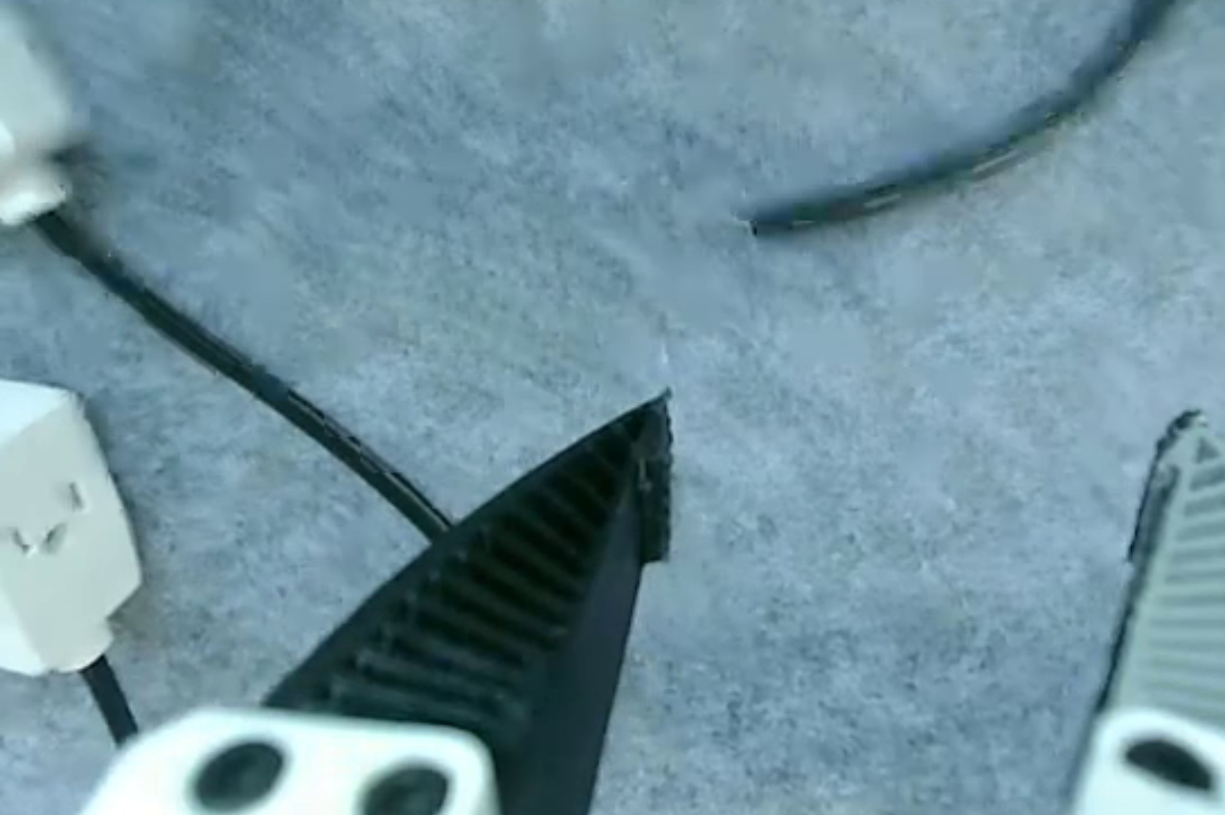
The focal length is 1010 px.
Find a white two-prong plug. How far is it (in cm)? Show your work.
Location: (68, 545)
Opposite edges: (69, 395), (69, 669)
Span in pixels = 669 - 395 = 274 px
True span ≈ 5.2 cm
Distance = focal length * true span / span in pixels = 1010 * 5.2 / 274 = 19.2 cm
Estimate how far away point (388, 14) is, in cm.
15.1
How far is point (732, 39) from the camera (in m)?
0.147
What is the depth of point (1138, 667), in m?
0.091
